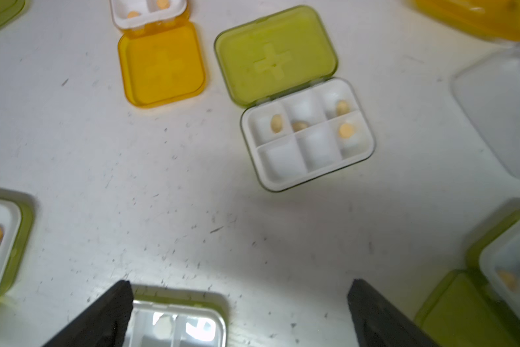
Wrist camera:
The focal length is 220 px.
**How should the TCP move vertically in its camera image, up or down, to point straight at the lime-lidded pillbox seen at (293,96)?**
up

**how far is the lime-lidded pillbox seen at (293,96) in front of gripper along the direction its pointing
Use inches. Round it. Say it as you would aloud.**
five inches

